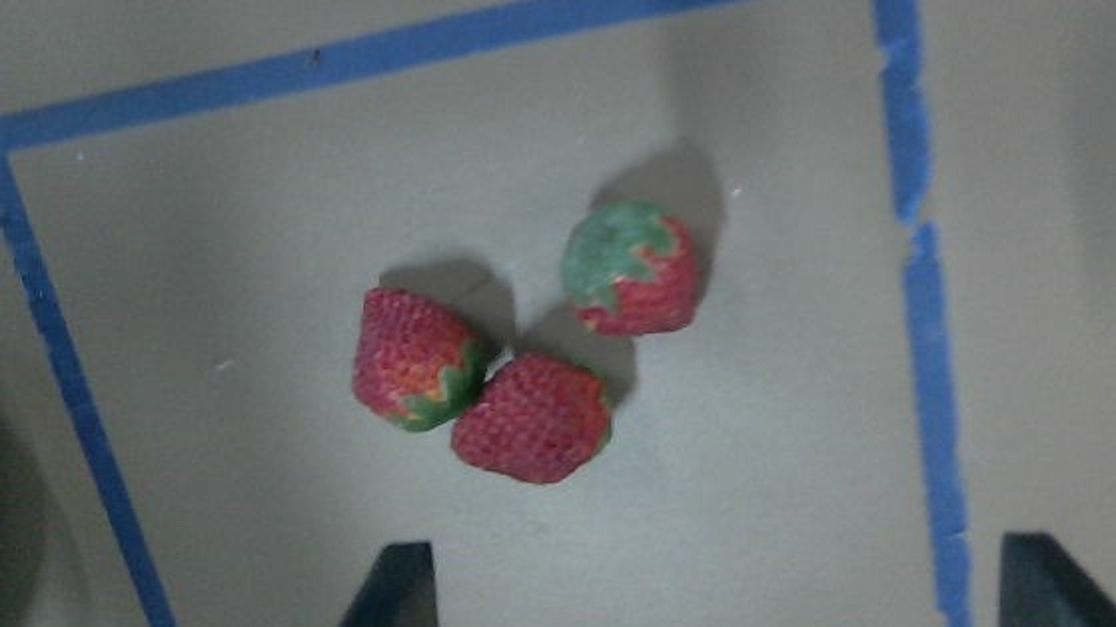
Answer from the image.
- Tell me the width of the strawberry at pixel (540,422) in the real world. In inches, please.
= 1.2
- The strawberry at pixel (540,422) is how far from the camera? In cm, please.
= 21.7
